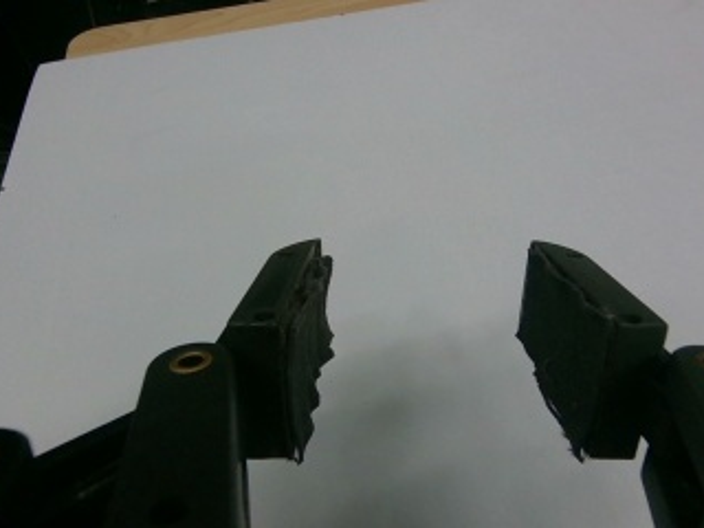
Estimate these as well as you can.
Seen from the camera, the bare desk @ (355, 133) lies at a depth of 247 mm.
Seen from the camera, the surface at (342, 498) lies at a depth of 137 mm.
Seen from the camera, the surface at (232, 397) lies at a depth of 65 mm.
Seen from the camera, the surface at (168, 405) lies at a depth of 64 mm.
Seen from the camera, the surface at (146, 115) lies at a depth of 272 mm.
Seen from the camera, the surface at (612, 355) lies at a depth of 71 mm.
